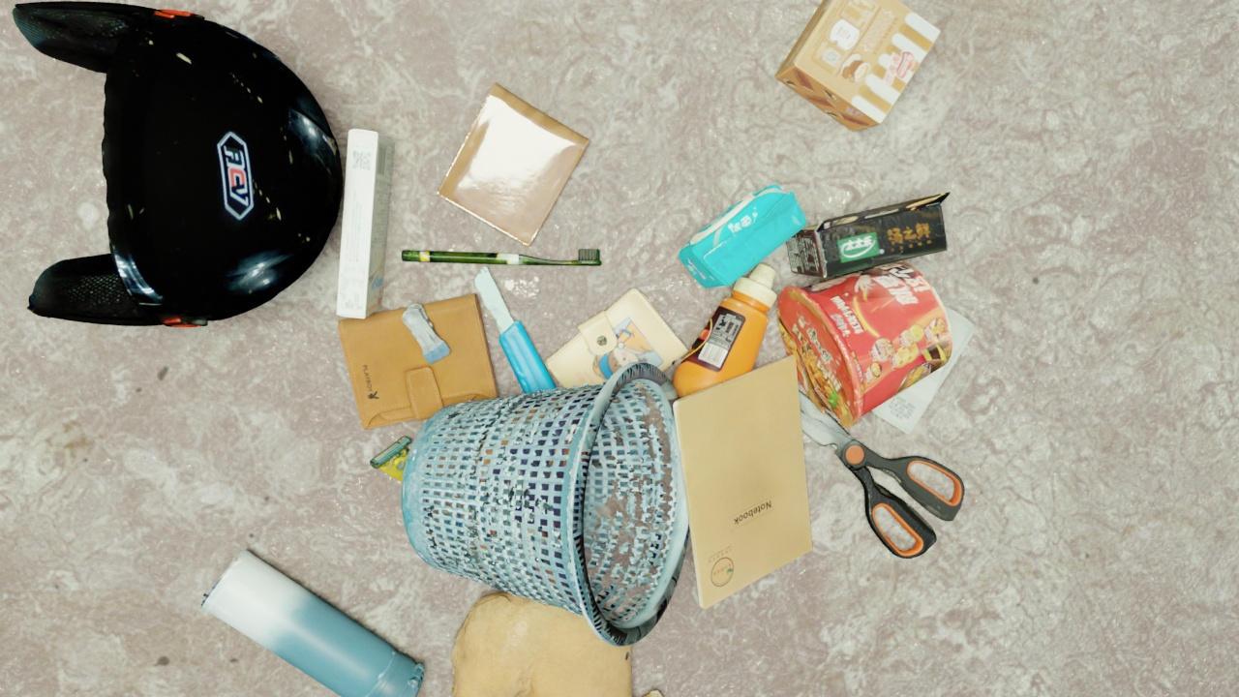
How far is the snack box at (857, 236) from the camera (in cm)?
78.9
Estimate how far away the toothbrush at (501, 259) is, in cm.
82.8
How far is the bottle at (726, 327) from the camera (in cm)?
83.1
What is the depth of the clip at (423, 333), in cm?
80.4
